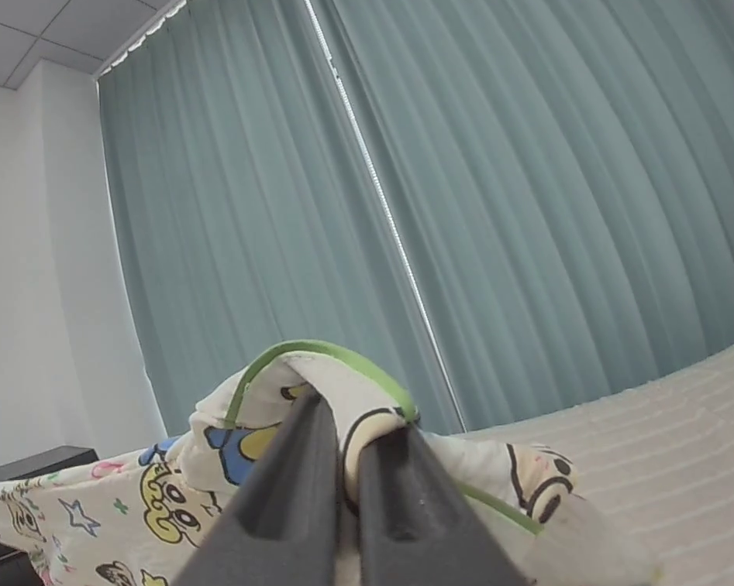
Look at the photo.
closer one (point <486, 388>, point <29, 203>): Point <486, 388>
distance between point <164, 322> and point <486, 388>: 5.5 feet
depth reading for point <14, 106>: 6.4 feet
